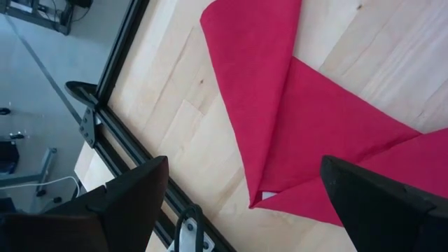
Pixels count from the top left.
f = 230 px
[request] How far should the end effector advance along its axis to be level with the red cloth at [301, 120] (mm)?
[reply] 134 millimetres
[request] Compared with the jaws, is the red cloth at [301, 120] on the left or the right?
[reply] Right
